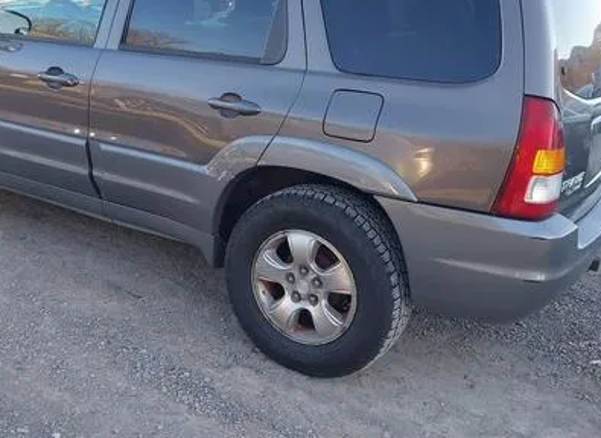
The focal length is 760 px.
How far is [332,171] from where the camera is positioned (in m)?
2.91

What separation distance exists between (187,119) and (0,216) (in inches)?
76.1

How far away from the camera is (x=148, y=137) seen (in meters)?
3.38

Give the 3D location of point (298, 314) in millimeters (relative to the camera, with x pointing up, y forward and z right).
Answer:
(-391, 3187, -9)

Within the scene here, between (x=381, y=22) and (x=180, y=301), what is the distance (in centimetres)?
167

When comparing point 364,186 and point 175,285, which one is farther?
point 175,285

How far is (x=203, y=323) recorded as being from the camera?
11.6ft

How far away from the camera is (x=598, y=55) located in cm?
315

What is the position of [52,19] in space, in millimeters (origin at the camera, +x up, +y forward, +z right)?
(1002, 3694, -1243)

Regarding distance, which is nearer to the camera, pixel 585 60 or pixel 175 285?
pixel 585 60

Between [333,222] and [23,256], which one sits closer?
[333,222]

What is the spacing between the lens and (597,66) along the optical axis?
3.11 meters

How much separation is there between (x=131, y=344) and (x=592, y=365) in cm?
200

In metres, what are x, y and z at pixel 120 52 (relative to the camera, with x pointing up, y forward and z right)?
(0.77, 3.42, -0.83)

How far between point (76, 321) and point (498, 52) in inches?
84.3

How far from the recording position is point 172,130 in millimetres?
3292

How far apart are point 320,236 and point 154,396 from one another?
2.92ft

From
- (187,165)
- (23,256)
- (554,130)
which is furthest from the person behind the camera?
(23,256)

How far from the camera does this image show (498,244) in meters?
2.75

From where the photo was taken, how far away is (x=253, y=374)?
10.4 feet

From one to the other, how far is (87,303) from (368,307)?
1434 mm

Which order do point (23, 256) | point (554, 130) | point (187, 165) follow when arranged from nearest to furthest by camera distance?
point (554, 130)
point (187, 165)
point (23, 256)

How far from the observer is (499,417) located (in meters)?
3.06
